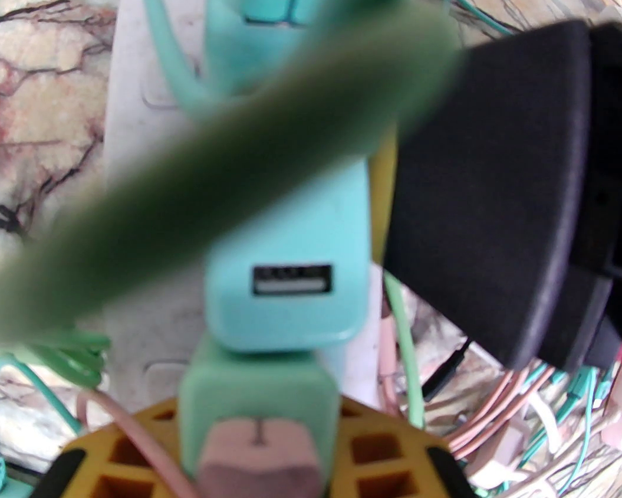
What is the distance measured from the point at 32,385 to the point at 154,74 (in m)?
0.124

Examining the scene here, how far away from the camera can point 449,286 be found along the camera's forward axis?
67mm

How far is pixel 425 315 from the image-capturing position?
15.2 cm

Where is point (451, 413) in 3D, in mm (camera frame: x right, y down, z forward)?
(67, 76, 160)

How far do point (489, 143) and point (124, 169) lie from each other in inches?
3.37

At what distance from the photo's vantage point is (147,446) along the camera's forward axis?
5.8 cm

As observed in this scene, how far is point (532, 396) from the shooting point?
0.518 feet

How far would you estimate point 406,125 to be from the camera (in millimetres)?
66

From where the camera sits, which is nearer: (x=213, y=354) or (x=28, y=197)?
(x=213, y=354)

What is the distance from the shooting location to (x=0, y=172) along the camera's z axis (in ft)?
0.359

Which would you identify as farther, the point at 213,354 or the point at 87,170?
the point at 87,170

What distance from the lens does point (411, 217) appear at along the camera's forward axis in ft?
0.232

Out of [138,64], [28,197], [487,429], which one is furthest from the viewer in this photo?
[487,429]

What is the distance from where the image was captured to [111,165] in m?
0.093

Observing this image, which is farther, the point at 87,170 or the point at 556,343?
the point at 87,170

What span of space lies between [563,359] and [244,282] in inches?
2.30

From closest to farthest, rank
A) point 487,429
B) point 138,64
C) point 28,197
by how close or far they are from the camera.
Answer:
point 138,64
point 28,197
point 487,429

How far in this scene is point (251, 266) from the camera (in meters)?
0.060

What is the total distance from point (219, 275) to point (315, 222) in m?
0.017

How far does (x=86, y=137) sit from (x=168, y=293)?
0.068 meters

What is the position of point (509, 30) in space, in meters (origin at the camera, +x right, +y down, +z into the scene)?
(0.110, -0.109, 0.160)

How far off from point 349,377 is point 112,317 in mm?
66

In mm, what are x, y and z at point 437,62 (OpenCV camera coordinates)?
(23, -31, 60)
